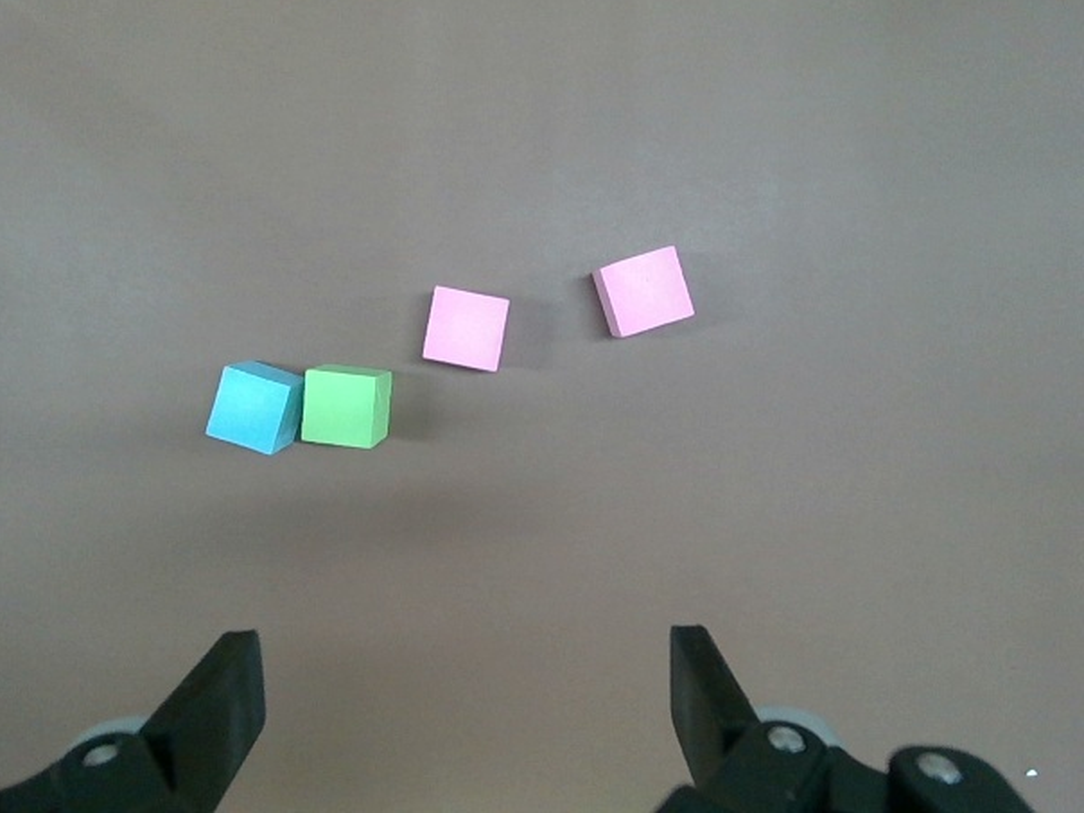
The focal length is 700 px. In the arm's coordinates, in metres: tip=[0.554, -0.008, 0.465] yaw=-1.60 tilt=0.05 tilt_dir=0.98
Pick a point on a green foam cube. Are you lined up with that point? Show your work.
Green foam cube: at (343, 399)
Going straight down, the gripper lands at: (518, 404)
Gap right in the picture: about -0.141 m
Gap up in the picture: about 0.014 m
Picture right, in the arm's axes = (cos(yaw), sin(yaw)) = (cos(-1.60), sin(-1.60)) = (-0.029, -1.000)
Picture up, in the arm's axes = (-sin(yaw), cos(yaw)) = (1.000, -0.029)
Move = gap right * picture right + gap up * picture up = -0.141 * (-0.029, -1.000) + 0.014 * (1.000, -0.029) = (0.018, 0.141) m
Target = tip + move = (0.554, -0.008) + (0.018, 0.141) = (0.572, 0.133) m
Length of the move = sqrt(0.018^2 + 0.141^2) = 0.142 m
Lined up (within 0.02 m)? 0.142 >= 0.02, so no
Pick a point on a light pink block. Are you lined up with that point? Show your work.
Light pink block: at (467, 320)
Going straight down, the gripper lands at: (518, 404)
Gap right in the picture: about -0.039 m
Gap up in the picture: about 0.076 m
Picture right, in the arm's axes = (cos(yaw), sin(yaw)) = (cos(-1.60), sin(-1.60)) = (-0.029, -1.000)
Picture up, in the arm's axes = (-sin(yaw), cos(yaw)) = (1.000, -0.029)
Move = gap right * picture right + gap up * picture up = -0.039 * (-0.029, -1.000) + 0.076 * (1.000, -0.029) = (0.077, 0.037) m
Target = tip + move = (0.554, -0.008) + (0.077, 0.037) = (0.631, 0.029) m
Length of the move = sqrt(0.077^2 + 0.037^2) = 0.085 m
Lined up (within 0.02 m)? 0.085 >= 0.02, so no
